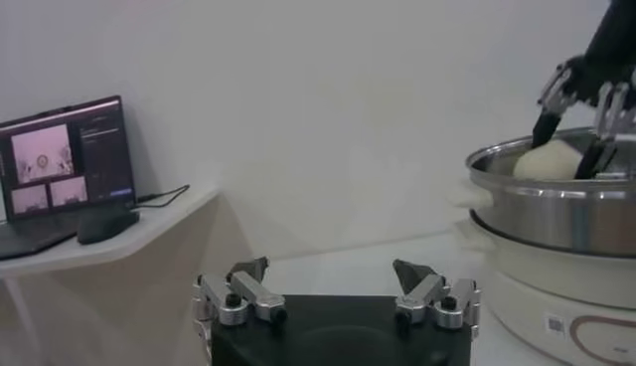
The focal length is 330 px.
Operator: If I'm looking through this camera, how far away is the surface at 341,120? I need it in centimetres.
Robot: 71.6 centimetres
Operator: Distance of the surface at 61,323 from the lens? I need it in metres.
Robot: 0.923 metres
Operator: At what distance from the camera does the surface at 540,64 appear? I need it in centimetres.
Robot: 64.6 centimetres
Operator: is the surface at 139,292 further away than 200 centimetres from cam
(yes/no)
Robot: no
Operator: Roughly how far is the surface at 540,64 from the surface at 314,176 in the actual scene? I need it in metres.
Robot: 0.514 metres
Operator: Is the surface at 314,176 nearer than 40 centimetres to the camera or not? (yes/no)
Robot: no
